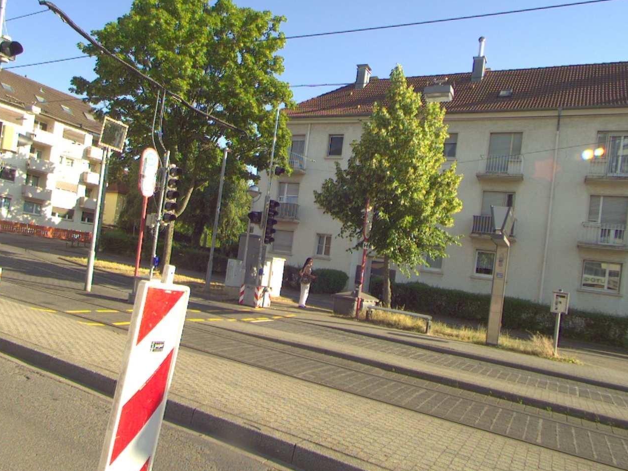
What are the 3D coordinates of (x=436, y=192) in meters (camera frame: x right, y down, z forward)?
(3.83, -1.30, 15.99)

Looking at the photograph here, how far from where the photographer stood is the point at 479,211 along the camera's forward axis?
25.7 m

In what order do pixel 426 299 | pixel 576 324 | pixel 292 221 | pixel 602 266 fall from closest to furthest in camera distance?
pixel 576 324 → pixel 426 299 → pixel 602 266 → pixel 292 221

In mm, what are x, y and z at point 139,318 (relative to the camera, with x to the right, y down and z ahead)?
(-3520, 1600, 9624)

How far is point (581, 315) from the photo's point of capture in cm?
1968

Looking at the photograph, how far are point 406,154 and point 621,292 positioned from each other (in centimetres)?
1427

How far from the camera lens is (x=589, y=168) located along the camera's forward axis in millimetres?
23809

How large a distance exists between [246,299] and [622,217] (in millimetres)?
18058

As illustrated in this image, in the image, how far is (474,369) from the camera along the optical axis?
10.0m

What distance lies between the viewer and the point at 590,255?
23488 millimetres

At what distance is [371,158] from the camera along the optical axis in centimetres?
1537

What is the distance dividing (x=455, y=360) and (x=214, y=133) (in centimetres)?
1326

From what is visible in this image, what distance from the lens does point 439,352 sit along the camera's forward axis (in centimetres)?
1171

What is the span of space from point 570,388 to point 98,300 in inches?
399

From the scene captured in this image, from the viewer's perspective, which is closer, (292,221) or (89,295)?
(89,295)

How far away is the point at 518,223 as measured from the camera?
2483cm

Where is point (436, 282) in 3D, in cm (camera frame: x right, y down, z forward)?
(633, 236, 2625)

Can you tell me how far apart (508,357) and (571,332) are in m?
10.1

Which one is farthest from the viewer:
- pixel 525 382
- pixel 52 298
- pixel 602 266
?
pixel 602 266

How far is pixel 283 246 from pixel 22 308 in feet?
73.9

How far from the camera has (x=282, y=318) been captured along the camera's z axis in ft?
44.4

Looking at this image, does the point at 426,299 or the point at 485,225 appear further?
the point at 485,225

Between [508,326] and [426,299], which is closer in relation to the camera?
[508,326]
